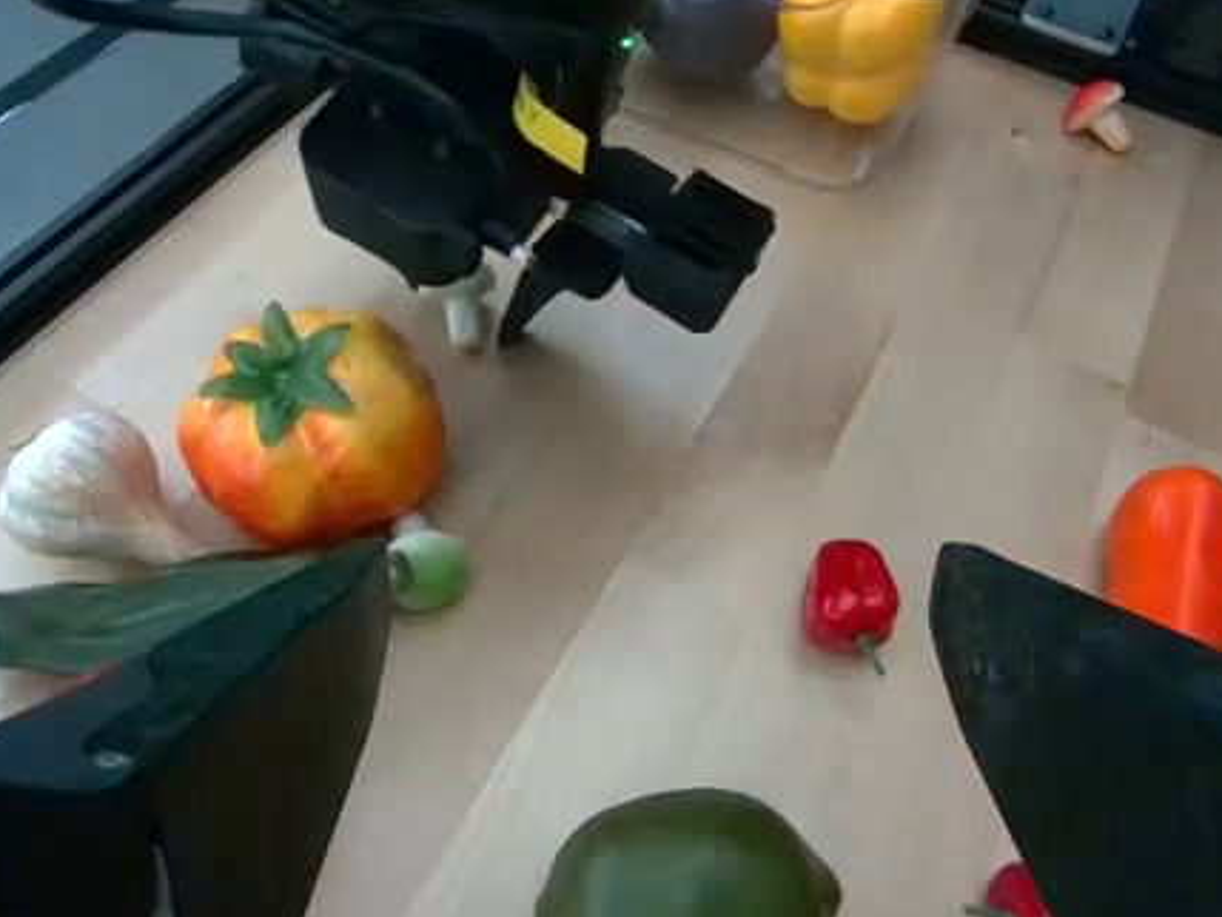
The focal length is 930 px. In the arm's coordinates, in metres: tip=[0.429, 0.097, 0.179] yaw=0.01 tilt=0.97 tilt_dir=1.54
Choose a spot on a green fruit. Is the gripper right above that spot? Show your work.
Green fruit: pixel (690, 855)
Going straight down, the gripper lands at: (600, 846)
Gap right in the picture ≈ 0.022 m
Gap up in the picture ≈ -0.003 m
Picture right, in the arm's axes = (cos(yaw), sin(yaw)) = (cos(0.01), sin(0.01)) = (1.000, 0.010)
Picture up, in the arm's axes = (-sin(yaw), cos(yaw)) = (-0.010, 1.000)
Move = gap right × picture right + gap up × picture up = 0.022 × (1.000, 0.010) + (-0.003) × (-0.010, 1.000) = (0.022, -0.003) m
Goal = tip + move = (0.429, 0.097) + (0.022, -0.003) = (0.451, 0.094) m
Distance to move = √(0.022² + (-0.003)²) = 0.022 m
Lined up (within 0.02 m)? 0.022 ≥ 0.02, so no
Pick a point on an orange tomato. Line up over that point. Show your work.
Orange tomato: pixel (309, 428)
Going straight down, the gripper lands at: (600, 846)
Gap right in the picture ≈ -0.085 m
Gap up in the picture ≈ 0.108 m
Picture right, in the arm's axes = (cos(yaw), sin(yaw)) = (cos(0.01), sin(0.01)) = (1.000, 0.010)
Picture up, in the arm's axes = (-sin(yaw), cos(yaw)) = (-0.010, 1.000)
Move = gap right × picture right + gap up × picture up = -0.085 × (1.000, 0.010) + 0.108 × (-0.010, 1.000) = (-0.086, 0.107) m
Goal = tip + move = (0.429, 0.097) + (-0.086, 0.107) = (0.343, 0.204) m
Distance to move = √((-0.086)² + 0.107²) = 0.137 m
Lined up before the move (within 0.02 m)? 0.137 ≥ 0.02, so no
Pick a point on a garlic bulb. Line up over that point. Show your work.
Garlic bulb: pixel (81, 482)
Going straight down, the gripper lands at: (600, 846)
Gap right in the picture ≈ -0.157 m
Gap up in the picture ≈ 0.101 m
Picture right, in the arm's axes = (cos(yaw), sin(yaw)) = (cos(0.01), sin(0.01)) = (1.000, 0.010)
Picture up, in the arm's axes = (-sin(yaw), cos(yaw)) = (-0.010, 1.000)
Move = gap right × picture right + gap up × picture up = -0.157 × (1.000, 0.010) + 0.101 × (-0.010, 1.000) = (-0.158, 0.099) m
Goal = tip + move = (0.429, 0.097) + (-0.158, 0.099) = (0.271, 0.196) m
Distance to move = √((-0.158)² + 0.099²) = 0.186 m
Lined up before the move (within 0.02 m)? 0.186 ≥ 0.02, so no
